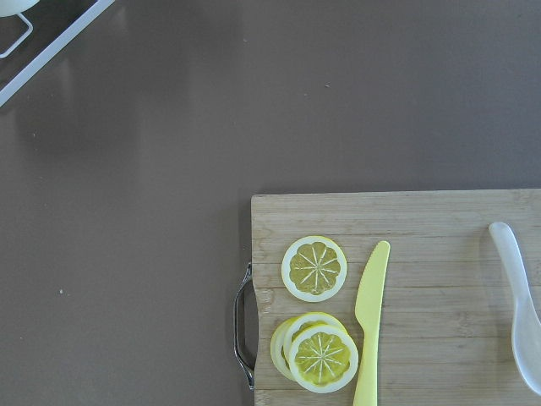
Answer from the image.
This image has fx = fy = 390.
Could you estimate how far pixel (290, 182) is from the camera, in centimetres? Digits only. 35.6
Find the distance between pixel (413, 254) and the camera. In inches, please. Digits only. 13.2
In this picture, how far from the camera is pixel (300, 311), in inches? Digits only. 13.1
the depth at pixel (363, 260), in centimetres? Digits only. 33.5
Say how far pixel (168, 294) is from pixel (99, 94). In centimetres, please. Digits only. 19.6
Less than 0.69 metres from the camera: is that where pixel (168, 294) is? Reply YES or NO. YES
